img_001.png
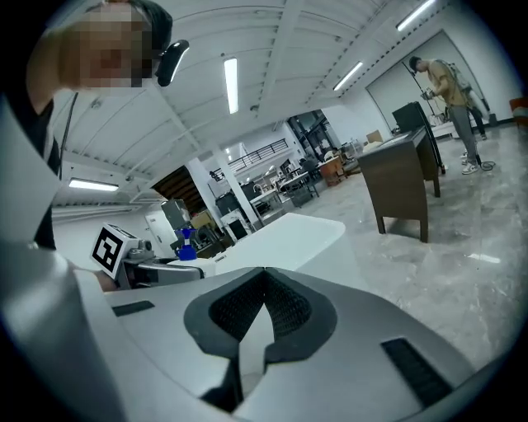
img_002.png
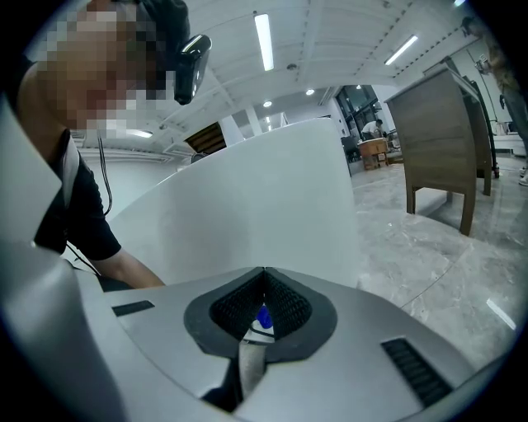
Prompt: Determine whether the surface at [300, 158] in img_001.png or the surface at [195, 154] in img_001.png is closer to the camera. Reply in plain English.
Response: When the surface at [300, 158] in img_001.png and the surface at [195, 154] in img_001.png are compared by distance to the camera, the closer is the surface at [195, 154] in img_001.png.

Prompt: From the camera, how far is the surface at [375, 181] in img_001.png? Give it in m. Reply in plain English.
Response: The camera depth at the surface at [375, 181] in img_001.png is 0.8 meters.

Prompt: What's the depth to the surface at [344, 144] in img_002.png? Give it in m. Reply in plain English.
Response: The camera sees the surface at [344, 144] in img_002.png at a depth of 3.3 meters.

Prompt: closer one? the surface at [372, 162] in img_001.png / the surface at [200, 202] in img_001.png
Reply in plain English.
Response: In the comparison between the surface at [372, 162] in img_001.png and the surface at [200, 202] in img_001.png, the closer to the camera is the surface at [372, 162] in img_001.png.

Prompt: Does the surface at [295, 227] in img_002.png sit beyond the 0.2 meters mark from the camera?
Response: yes

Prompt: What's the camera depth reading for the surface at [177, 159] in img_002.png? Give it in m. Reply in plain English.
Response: In camera coordinates, the surface at [177, 159] in img_002.png has a depth of 4.7 meters.

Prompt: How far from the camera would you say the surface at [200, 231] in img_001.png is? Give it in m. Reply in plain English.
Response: From the look of it, the surface at [200, 231] in img_001.png is 2.8 meters from the camera.

